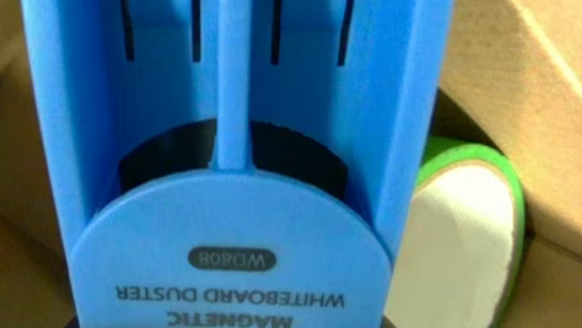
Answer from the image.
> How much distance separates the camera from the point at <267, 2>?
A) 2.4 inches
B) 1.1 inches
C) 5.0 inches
A
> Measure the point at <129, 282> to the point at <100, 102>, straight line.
1.0 inches.
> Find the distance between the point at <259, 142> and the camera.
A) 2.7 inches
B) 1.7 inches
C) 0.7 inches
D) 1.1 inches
A
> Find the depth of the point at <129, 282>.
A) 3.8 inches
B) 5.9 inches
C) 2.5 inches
C
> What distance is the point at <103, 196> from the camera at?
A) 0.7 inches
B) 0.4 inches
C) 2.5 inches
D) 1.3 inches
C
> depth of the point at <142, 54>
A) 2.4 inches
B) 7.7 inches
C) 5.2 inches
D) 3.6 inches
A
